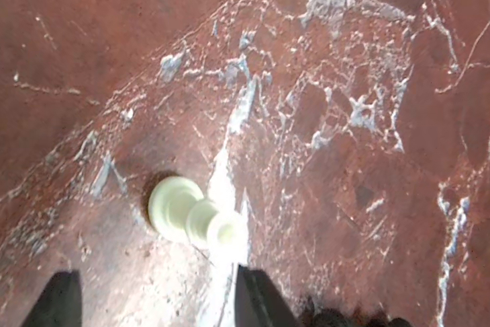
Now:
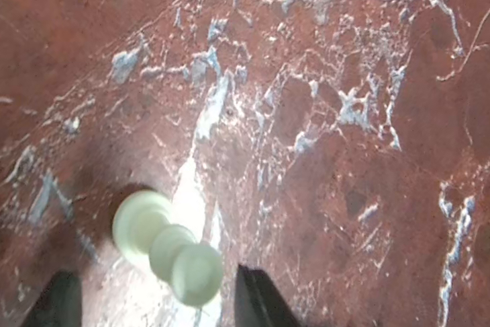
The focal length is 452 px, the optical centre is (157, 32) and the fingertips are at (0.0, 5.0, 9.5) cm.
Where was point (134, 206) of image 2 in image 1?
[167, 189]
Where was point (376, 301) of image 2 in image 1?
[382, 284]
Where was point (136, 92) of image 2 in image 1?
[180, 90]
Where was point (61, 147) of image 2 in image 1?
[118, 133]
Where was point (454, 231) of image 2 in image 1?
[451, 227]
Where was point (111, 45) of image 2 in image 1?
[159, 49]
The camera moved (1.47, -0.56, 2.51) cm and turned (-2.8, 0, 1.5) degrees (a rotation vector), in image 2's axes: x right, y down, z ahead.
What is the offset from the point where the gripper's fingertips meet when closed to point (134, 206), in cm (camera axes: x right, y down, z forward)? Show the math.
Same point in image 1: (167, 189)
Lens distortion: small
Corrected for the turn = (167, 189) rotated by (2.8, 0, -1.5) degrees = (171, 164)
Shift in y = 164 - 206 = -42 px
Pixels from centre = 164 - 32 = 132 px
Depth = (focal length * move down - pixels from centre * move ahead) / shift = (452 * (-0.56) - 132 * 2.51) / (-42) = (-253.12 - 331.32) / (-42) = -584.44 / (-42) = 13.9 cm
Right of the camera ≈ -0.7 cm
Down from the camera ≈ 5.0 cm
From the fingertips = (right, down, depth) - fingertips = (-0.7, 5.0, 13.9) - (0.0, 5.0, 9.5) = (-0.7, 0.0, 4.4) cm
Between the fingers? no
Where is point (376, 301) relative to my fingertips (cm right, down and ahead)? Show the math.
Same point in image 1: (382, 284)
Lens distortion: small
Corrected for the turn = (382, 284) rotated by (2.8, 0, -1.5) degrees = (382, 250)
Shift in y = 250 - 301 = -51 px
Pixels from centre = 250 - 32 = 218 px
Depth = (focal length * move down - pixels from centre * move ahead) / shift = (452 * (-0.56) - 218 * 2.51) / (-51) = (-253.12 - 547.18) / (-51) = -800.3 / (-51) = 15.7 cm
Right of the camera ≈ 7.6 cm
Down from the camera ≈ 8.7 cm
From the fingertips = (right, down, depth) - fingertips = (7.6, 8.7, 15.7) - (0.0, 5.0, 9.5) = (7.6, 3.7, 6.2) cm
Between the fingers? no
